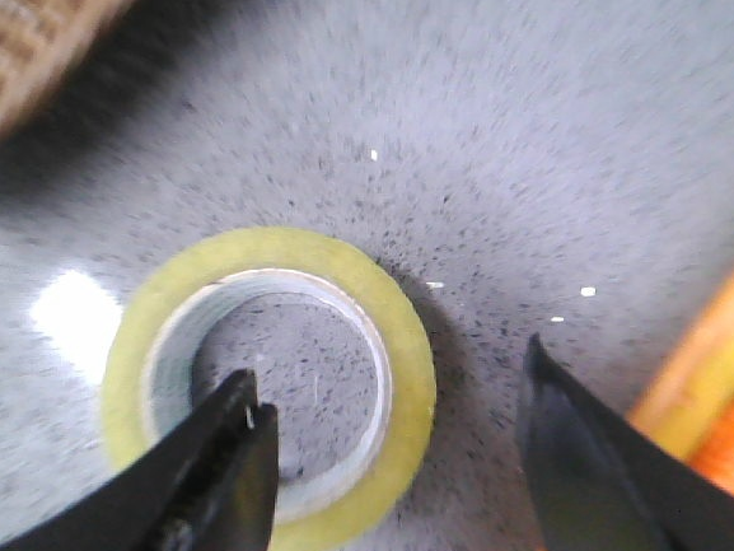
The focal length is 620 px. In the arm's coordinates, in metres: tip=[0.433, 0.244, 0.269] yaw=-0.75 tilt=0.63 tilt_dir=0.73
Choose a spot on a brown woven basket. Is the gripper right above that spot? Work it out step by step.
Brown woven basket: at (61, 18)
Going straight down, the gripper lands at: (378, 412)
Error right in the image ≈ -0.101 m
Error up in the image ≈ 0.125 m
Image right, in the arm's axes = (cos(yaw), sin(yaw)) = (cos(-0.75), sin(-0.75)) = (0.732, -0.682)
Image up, in the arm's axes = (-sin(yaw), cos(yaw)) = (0.682, 0.732)
Move = error right × image right + error up × image up = -0.101 × (0.732, -0.682) + 0.125 × (0.682, 0.732) = (0.011, 0.160) m
Goal = tip + move = (0.433, 0.244) + (0.011, 0.160) = (0.444, 0.404) m
Length of the move = √(0.011² + 0.160²) = 0.160 m
Lined up (within 0.02 m)? 0.160 ≥ 0.02, so no
